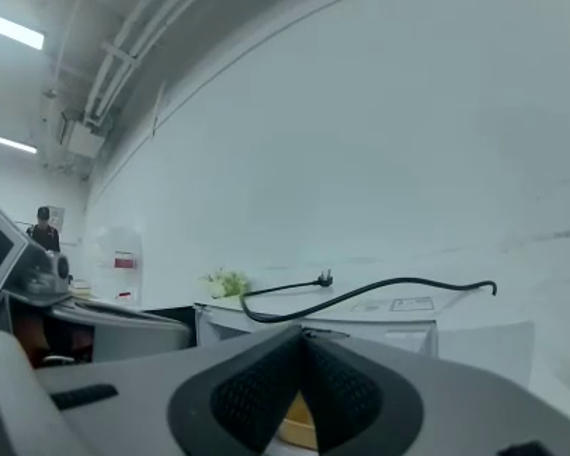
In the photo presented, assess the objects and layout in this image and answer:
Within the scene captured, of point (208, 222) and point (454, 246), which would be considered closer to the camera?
point (454, 246)

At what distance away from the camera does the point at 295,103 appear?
2.358ft

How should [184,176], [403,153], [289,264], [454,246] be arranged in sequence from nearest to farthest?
1. [454,246]
2. [403,153]
3. [289,264]
4. [184,176]

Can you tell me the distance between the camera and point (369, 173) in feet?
1.704

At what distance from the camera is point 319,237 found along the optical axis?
22.68 inches

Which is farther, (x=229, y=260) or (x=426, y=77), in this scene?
(x=229, y=260)

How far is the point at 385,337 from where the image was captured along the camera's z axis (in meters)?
0.173

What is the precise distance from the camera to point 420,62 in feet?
1.522

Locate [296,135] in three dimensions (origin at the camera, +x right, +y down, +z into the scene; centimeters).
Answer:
(3.8, -31.7, 68.7)

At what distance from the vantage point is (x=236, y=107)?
93.9cm

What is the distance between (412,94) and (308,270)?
0.581m

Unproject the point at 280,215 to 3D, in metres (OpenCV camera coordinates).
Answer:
(-0.016, -0.040, 0.669)

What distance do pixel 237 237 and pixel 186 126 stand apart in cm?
94.6

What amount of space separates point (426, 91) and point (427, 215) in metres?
0.357

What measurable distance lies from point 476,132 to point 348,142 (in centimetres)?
34.2

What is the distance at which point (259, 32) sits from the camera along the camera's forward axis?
100.8cm

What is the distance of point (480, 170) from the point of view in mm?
358

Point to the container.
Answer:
(295, 421)
